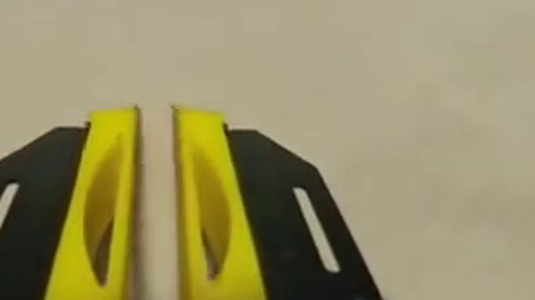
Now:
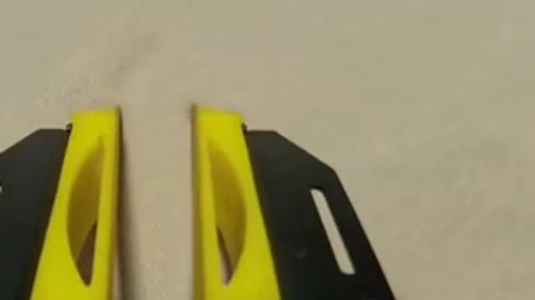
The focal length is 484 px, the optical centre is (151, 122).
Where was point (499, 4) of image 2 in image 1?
out of view
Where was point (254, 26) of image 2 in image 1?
[223, 20]
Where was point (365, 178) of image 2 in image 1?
[344, 173]
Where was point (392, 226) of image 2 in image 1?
[360, 215]
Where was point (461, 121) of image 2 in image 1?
[428, 109]
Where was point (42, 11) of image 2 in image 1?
[12, 10]
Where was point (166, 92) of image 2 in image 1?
[138, 89]
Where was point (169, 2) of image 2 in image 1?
out of view
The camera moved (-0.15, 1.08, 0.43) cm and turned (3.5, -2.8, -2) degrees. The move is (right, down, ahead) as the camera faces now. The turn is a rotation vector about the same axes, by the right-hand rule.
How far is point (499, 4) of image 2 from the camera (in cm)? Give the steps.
Same point in image 1: out of view, so can't triangulate
Depth ≈ 21.1 cm
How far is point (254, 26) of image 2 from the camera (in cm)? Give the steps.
Same point in image 1: (223, 20)
Lens distortion: small
With the camera's turn undone = (223, 20) rotated by (-3.5, 2.8, 2) degrees = (249, 53)
Disparity in y = 53 - 26 = 27 px
Pixels from centre = 53 - 122 = -69 px
Depth = (focal length × move down - pixels from centre × move ahead) / disparity = (484 × 1.08 - (-69) × 0.43) / 27 = (522.72 - (-29.67)) / 27 = 552.39 / 27 = 20.5 cm
